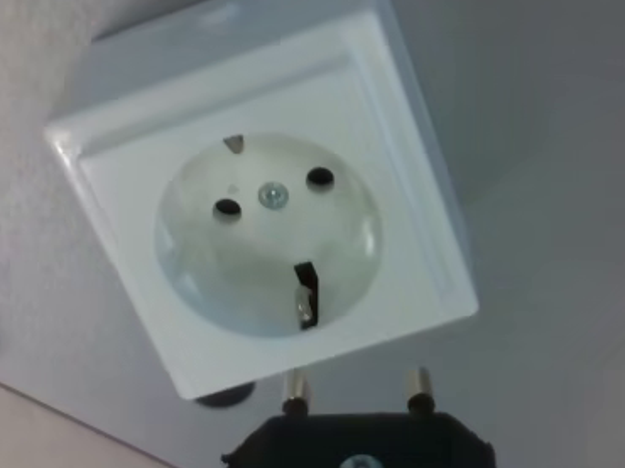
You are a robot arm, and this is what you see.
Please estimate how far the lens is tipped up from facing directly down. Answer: 27°
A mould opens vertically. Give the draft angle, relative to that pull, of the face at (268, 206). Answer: 89°
